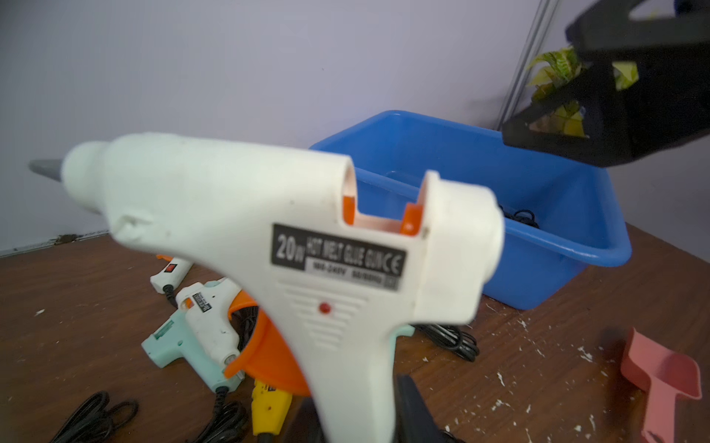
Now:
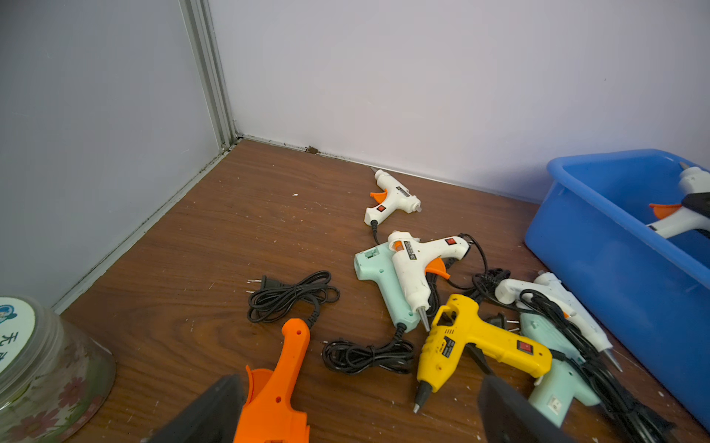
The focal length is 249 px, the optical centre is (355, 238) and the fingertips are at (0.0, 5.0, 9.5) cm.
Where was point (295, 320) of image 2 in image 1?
out of view
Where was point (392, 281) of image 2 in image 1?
[196, 346]
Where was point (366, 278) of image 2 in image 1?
[168, 361]
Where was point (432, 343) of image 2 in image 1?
[257, 387]
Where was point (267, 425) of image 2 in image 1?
out of view
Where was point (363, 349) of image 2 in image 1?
out of view
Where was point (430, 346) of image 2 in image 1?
[256, 391]
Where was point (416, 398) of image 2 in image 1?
out of view
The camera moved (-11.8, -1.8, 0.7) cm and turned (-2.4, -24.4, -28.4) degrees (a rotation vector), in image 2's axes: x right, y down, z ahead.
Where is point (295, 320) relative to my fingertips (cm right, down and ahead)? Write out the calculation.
Same point in image 1: out of view, so can't triangulate
Depth by eye ≈ 25.5 cm
Right of the camera ≈ -6.1 cm
Down from the camera ≈ 7.8 cm
Offset = (right, down, depth) − fingertips = (-6.1, 7.8, 25.5) − (0.0, 5.0, 9.5) = (-6.1, 2.8, 16.0) cm
Is that point where the fingertips would close? no
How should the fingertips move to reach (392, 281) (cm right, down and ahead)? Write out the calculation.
Same point in image 1: (196, 346)
Lens distortion: small
Without the rotation = (196, 346) rotated by (2.4, 24.4, 28.4) degrees = (294, 268)
Shift in x = 294 − 392 = -98 px
Pixels from centre = 294 − 355 = -61 px
Depth = (focal length × move right − pixels from centre × move ahead) / shift = (249 × (-11.8) − (-61) × 0.7) / (-98) = (-2938.2 − (-42.7)) / (-98) = -2895.5 / (-98) = 29.5 cm
Right of the camera ≈ 4.5 cm
Down from the camera ≈ 4.7 cm
Offset = (right, down, depth) − fingertips = (4.5, 4.7, 29.5) − (0.0, 5.0, 9.5) = (4.5, -0.3, 20.0) cm
Is that point where the fingertips would close? no
